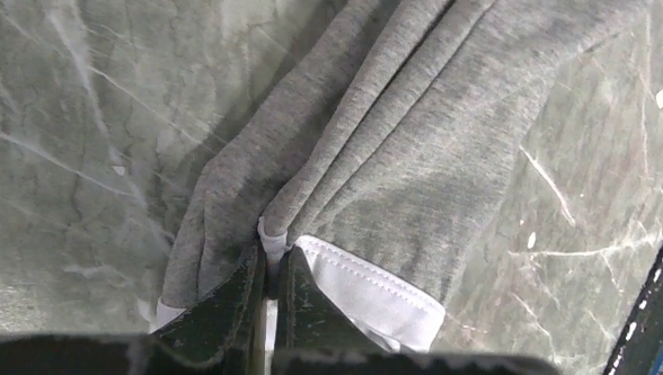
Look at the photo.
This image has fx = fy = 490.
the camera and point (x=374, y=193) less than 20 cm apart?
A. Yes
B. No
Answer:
A
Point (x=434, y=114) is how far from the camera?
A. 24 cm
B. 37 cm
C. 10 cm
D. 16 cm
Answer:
D
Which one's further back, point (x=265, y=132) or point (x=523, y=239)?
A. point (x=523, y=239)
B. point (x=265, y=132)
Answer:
A
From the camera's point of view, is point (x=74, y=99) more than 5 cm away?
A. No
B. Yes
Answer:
B
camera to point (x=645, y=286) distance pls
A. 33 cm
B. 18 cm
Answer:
A
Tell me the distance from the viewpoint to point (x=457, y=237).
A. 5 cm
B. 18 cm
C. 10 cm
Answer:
B
